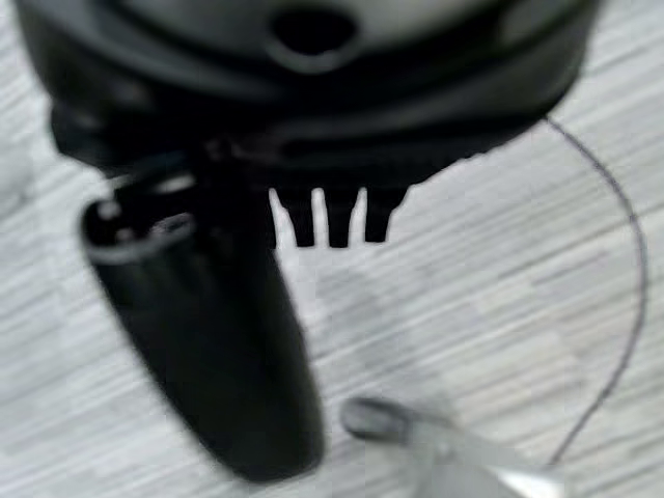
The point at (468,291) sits fifty-six centimetres from the camera.
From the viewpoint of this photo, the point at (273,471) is eight centimetres away.
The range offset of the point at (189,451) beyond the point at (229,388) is fifty-five centimetres.
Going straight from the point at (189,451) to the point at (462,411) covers fifty-two centimetres.
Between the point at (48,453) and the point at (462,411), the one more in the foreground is the point at (462,411).
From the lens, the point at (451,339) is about fifty-five centimetres away.
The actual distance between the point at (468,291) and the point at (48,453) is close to ninety-four centimetres.
